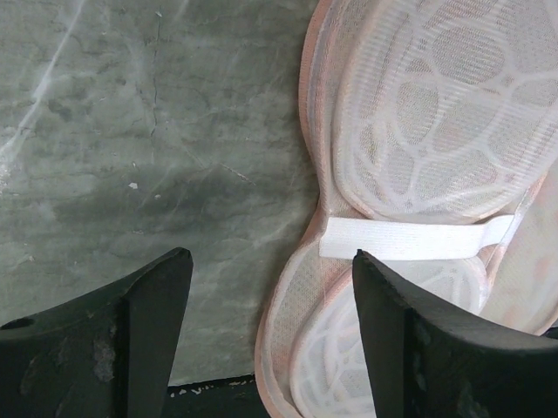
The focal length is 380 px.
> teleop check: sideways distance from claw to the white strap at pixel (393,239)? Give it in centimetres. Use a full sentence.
To be in line with the white strap at pixel (393,239), the fingertips should slide 6.4 centimetres to the right.
